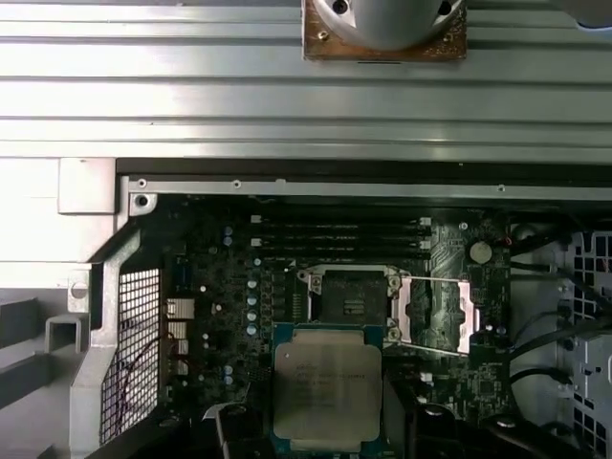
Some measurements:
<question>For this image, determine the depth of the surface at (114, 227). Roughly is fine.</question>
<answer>Roughly 20 centimeters.</answer>
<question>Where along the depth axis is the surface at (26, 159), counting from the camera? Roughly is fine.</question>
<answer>Roughly 37 centimeters.</answer>
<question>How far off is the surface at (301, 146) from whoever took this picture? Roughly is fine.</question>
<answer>Roughly 37 centimeters.</answer>
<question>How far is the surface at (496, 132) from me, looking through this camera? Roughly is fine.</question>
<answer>Roughly 37 centimeters.</answer>
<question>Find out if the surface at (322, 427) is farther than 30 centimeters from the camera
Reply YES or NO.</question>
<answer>NO.</answer>
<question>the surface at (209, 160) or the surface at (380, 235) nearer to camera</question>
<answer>The surface at (209, 160).</answer>
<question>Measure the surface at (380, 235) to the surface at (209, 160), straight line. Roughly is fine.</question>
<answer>Roughly 19 centimeters.</answer>
